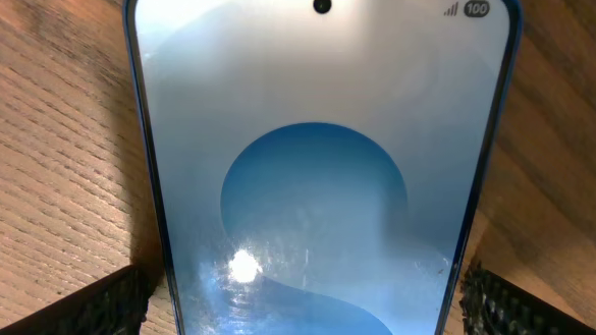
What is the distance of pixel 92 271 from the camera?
0.316 ft

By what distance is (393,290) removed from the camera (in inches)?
3.39

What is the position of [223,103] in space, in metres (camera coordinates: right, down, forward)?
(-0.015, -0.013, 0.068)

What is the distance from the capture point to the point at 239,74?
2.60 inches

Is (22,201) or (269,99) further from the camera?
(22,201)

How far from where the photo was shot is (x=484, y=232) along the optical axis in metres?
0.089

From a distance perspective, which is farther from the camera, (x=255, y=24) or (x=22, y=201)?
(x=22, y=201)

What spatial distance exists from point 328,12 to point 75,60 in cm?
5.6

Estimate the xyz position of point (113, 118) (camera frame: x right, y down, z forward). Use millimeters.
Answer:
(-43, -12, 79)

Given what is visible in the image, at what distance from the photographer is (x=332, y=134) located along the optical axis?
0.230ft

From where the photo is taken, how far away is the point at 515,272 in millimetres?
94

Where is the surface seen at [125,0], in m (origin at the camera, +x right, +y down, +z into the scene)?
(-0.035, -0.034, 0.068)

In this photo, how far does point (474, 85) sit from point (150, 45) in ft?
0.212

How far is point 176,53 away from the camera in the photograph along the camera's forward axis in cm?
6.5

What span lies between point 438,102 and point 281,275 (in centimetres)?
5.6

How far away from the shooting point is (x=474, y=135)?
0.228 feet

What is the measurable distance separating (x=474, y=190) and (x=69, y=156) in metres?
0.097

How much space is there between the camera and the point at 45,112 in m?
0.078

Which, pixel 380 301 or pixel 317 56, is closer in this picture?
pixel 317 56

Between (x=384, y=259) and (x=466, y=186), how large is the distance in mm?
26

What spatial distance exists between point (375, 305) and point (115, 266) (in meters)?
0.074
